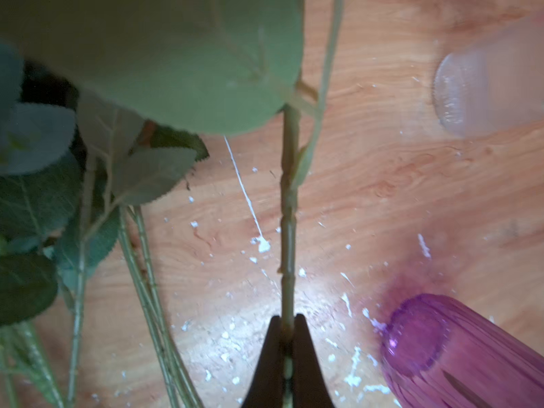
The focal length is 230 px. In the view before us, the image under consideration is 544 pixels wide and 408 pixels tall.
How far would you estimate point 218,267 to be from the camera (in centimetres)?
19.1

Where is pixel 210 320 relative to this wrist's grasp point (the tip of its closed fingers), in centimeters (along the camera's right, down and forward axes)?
(-5.4, 4.0, 9.7)

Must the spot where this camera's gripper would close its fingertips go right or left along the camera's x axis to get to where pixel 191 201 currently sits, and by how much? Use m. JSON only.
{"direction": "left", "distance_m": 0.067}

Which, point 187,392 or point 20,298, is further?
point 187,392

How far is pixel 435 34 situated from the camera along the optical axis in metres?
0.225

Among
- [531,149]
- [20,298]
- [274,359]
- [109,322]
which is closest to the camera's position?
[274,359]

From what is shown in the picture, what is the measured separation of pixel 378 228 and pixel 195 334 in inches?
7.32

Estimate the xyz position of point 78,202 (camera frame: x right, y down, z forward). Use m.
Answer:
(-0.108, -0.001, 0.135)

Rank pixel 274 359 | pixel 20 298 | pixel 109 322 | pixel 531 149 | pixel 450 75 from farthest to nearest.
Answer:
pixel 531 149
pixel 450 75
pixel 109 322
pixel 20 298
pixel 274 359

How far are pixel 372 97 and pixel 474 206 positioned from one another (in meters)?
0.174

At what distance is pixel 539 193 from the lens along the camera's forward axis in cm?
27.4

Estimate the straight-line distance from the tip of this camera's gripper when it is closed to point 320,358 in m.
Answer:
0.155

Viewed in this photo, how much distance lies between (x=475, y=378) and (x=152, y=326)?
235 mm

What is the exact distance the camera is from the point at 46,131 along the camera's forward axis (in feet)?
0.412

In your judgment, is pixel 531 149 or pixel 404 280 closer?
pixel 404 280

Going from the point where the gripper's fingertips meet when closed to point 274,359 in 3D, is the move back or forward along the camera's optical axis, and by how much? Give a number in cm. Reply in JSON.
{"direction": "back", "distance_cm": 2.5}

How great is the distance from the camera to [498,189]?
0.843 feet

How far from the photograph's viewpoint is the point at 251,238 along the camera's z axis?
0.195 metres

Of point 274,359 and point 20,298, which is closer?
point 274,359

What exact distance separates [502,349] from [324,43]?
26.5 centimetres

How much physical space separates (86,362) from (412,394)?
0.259 meters

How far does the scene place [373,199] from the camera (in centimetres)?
21.9

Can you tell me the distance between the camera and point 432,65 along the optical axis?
226 millimetres

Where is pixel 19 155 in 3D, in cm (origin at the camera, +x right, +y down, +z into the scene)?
(-12.7, -2.3, 12.3)

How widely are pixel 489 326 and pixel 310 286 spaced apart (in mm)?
147

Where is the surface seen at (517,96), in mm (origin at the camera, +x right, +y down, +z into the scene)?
(203, -83, 174)

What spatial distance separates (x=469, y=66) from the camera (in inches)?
7.76
